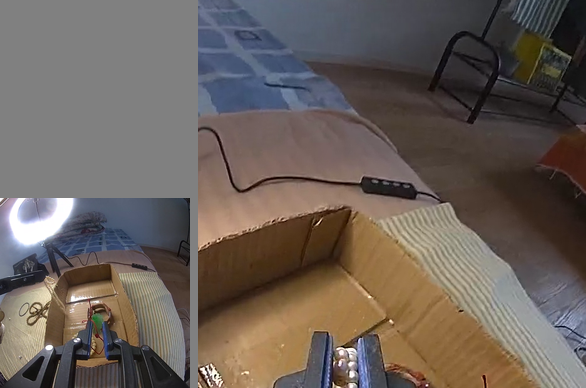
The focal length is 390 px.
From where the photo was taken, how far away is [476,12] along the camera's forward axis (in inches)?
82.91

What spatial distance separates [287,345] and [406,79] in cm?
191.5

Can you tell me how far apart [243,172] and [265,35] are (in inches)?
25.15

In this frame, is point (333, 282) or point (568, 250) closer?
point (333, 282)

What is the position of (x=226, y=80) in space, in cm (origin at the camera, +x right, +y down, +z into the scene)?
(-27.6, -20.3, 60.0)

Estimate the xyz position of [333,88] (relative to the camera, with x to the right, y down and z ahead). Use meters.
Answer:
(-0.104, -0.201, 0.708)

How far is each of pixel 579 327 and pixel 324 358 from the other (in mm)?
1084

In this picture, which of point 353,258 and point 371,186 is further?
point 371,186

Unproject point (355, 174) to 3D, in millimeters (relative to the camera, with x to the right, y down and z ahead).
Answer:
(-45, -24, 476)

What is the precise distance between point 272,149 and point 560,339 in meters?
0.41

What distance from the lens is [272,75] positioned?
67.5 centimetres

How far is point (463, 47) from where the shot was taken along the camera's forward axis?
6.537 feet

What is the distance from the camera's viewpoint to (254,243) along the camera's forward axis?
256 millimetres

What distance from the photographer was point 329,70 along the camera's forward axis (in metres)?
1.75

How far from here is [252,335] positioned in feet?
0.81

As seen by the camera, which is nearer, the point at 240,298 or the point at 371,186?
the point at 240,298

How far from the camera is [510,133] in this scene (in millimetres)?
1969

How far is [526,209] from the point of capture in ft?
4.48

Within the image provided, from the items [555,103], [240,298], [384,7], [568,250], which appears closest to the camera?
[240,298]

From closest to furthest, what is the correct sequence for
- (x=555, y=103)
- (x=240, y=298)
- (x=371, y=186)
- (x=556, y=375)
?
(x=240, y=298) < (x=556, y=375) < (x=371, y=186) < (x=555, y=103)

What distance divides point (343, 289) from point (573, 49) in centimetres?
244.1

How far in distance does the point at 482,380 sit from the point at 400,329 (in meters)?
0.08

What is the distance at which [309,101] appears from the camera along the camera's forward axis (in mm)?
626
